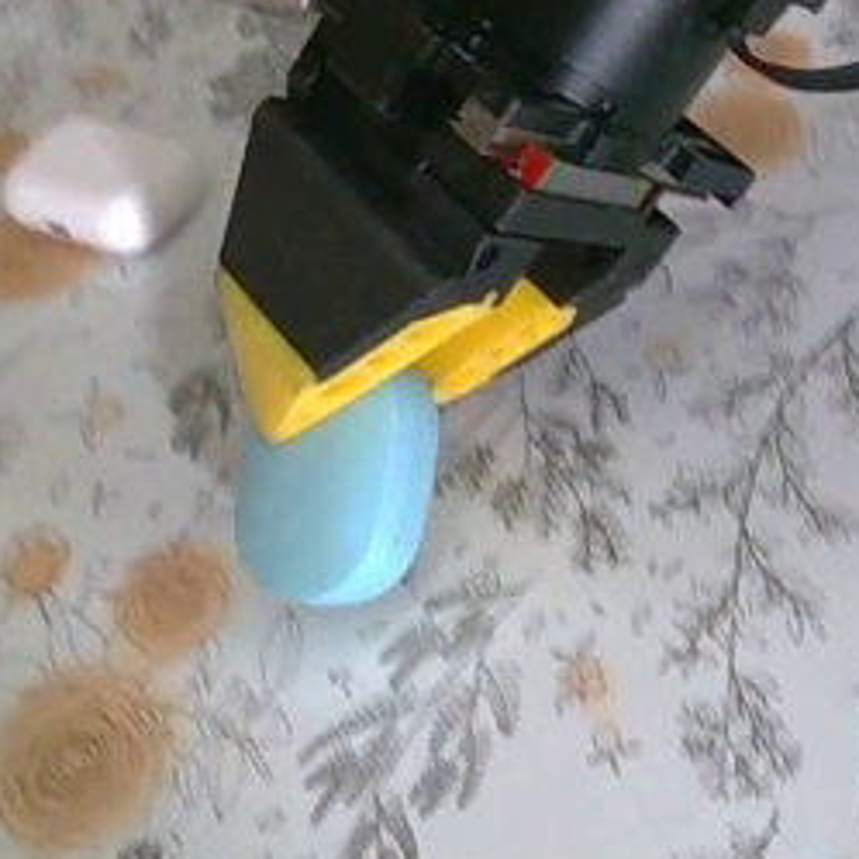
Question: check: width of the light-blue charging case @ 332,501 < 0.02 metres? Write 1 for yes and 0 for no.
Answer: 0

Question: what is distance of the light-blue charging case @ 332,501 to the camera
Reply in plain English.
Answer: The light-blue charging case @ 332,501 has a depth from the camera of 0.284 metres.

